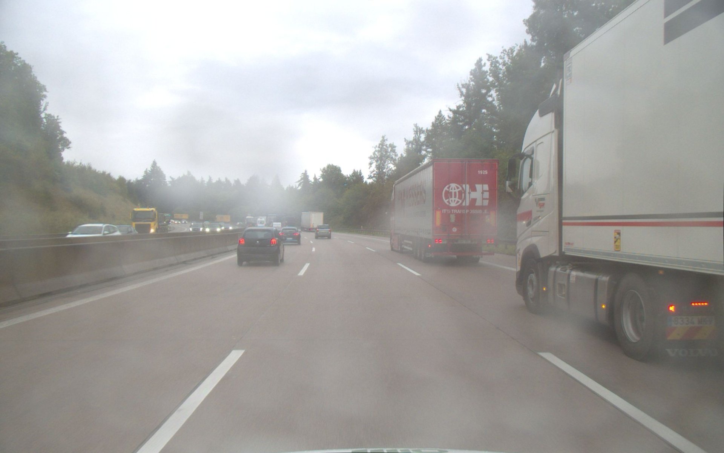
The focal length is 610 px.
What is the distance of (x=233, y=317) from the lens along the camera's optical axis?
34.0 ft

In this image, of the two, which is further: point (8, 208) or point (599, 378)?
point (8, 208)

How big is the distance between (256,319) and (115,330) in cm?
221

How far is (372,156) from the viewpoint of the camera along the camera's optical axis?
22.5m

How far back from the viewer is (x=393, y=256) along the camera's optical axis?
22423 millimetres

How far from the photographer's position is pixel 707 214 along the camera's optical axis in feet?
19.2

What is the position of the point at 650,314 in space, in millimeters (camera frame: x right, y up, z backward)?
(2762, -853, -5952)

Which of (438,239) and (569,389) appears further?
(438,239)

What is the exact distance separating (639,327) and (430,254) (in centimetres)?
1651

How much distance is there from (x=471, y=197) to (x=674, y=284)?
16282mm

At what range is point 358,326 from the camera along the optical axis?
9435mm

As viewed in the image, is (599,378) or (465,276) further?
(465,276)

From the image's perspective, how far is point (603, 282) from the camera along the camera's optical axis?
8.16m

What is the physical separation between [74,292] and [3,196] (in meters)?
60.7

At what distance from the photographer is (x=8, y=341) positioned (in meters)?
8.22

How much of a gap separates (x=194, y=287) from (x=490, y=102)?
12.6m

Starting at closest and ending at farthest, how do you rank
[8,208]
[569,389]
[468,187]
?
[569,389], [468,187], [8,208]

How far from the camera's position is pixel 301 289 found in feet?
48.7

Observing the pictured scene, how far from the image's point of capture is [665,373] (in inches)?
236

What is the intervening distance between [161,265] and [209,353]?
15.4m

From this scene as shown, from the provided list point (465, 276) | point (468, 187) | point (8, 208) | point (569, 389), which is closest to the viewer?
point (569, 389)

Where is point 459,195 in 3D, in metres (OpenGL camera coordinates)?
(3.38, 0.94, -22.36)

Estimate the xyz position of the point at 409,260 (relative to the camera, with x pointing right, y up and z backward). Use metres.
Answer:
(1.53, -1.31, -22.52)
